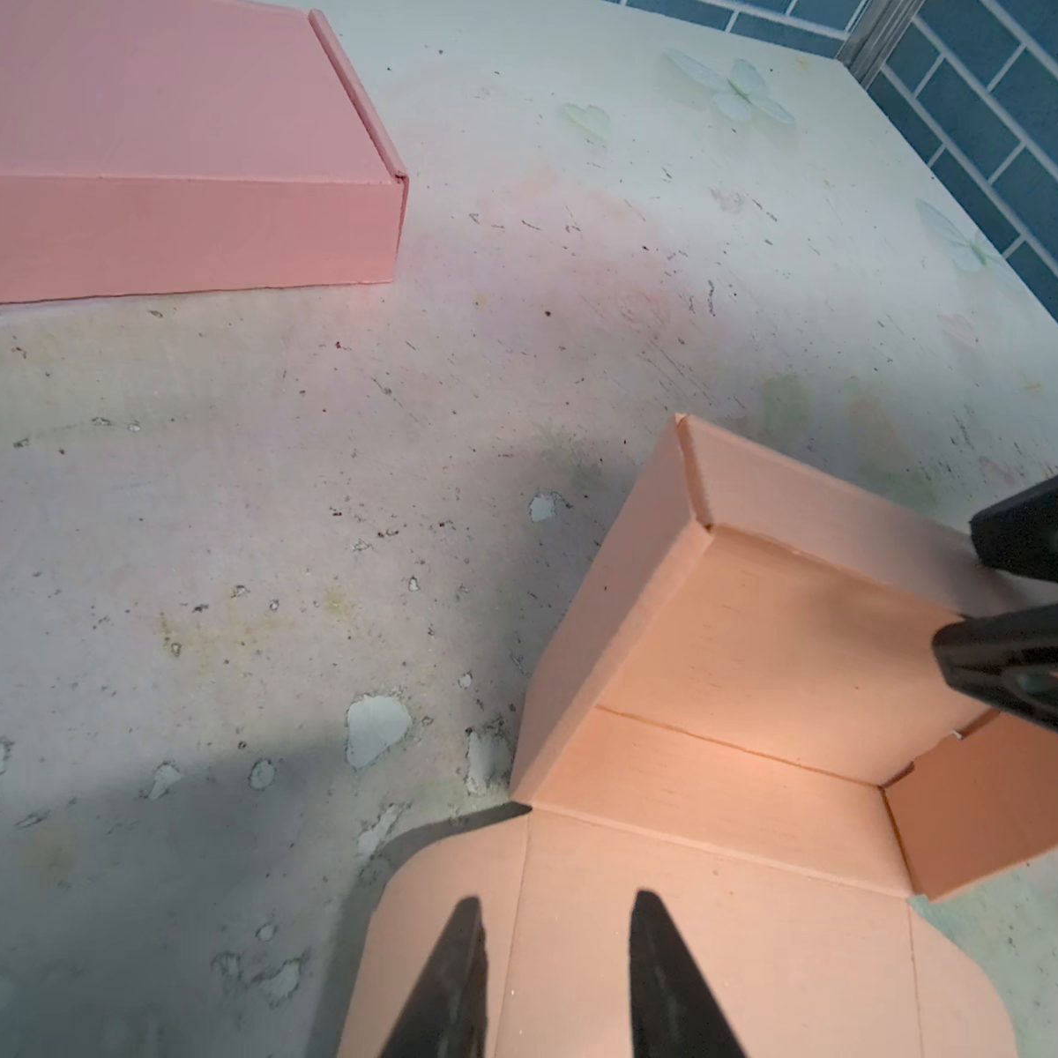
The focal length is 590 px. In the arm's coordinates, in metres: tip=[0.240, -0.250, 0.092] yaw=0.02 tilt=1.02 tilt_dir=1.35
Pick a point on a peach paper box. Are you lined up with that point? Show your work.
Peach paper box: at (761, 769)
Where the gripper would land if it went straight down: (434, 930)
Offset right in the picture ≈ 0.105 m
Offset up in the picture ≈ 0.045 m
Picture right, in the arm's axes = (cos(yaw), sin(yaw)) = (cos(0.02), sin(0.02)) = (1.000, 0.020)
Picture up, in the arm's axes = (-sin(yaw), cos(yaw)) = (-0.020, 1.000)
Move = offset right · picture right + offset up · picture up = 0.105 · (1.000, 0.020) + 0.045 · (-0.020, 1.000) = (0.104, 0.047) m
Goal = tip + move = (0.240, -0.250) + (0.104, 0.047) = (0.344, -0.203) m
Distance to move = √(0.104² + 0.047²) = 0.114 m
Lined up (within 0.02 m)? 0.114 ≥ 0.02, so no
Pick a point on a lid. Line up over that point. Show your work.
Lid: at (197, 90)
Where the gripper would land if it went straight down: (434, 930)
Offset right in the picture ≈ -0.115 m
Offset up in the picture ≈ 0.243 m
Picture right, in the arm's axes = (cos(yaw), sin(yaw)) = (cos(0.02), sin(0.02)) = (1.000, 0.020)
Picture up, in the arm's axes = (-sin(yaw), cos(yaw)) = (-0.020, 1.000)
Move = offset right · picture right + offset up · picture up = -0.115 · (1.000, 0.020) + 0.243 · (-0.020, 1.000) = (-0.120, 0.241) m
Goal = tip + move = (0.240, -0.250) + (-0.120, 0.241) = (0.120, -0.009) m
Distance to move = √((-0.120)² + 0.241²) = 0.269 m
Lined up before the move (within 0.02 m)? 0.269 ≥ 0.02, so no
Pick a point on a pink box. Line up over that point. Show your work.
Pink box: at (91, 148)
Where the gripper would land if it went straight down: (434, 930)
Offset right in the picture ≈ -0.133 m
Offset up in the picture ≈ 0.198 m
Picture right, in the arm's axes = (cos(yaw), sin(yaw)) = (cos(0.02), sin(0.02)) = (1.000, 0.020)
Picture up, in the arm's axes = (-sin(yaw), cos(yaw)) = (-0.020, 1.000)
Move = offset right · picture right + offset up · picture up = -0.133 · (1.000, 0.020) + 0.198 · (-0.020, 1.000) = (-0.137, 0.195) m
Goal = tip + move = (0.240, -0.250) + (-0.137, 0.195) = (0.103, -0.055) m
Distance to move = √((-0.137)² + 0.195²) = 0.238 m
Lined up before the move (within 0.02 m)? 0.238 ≥ 0.02, so no
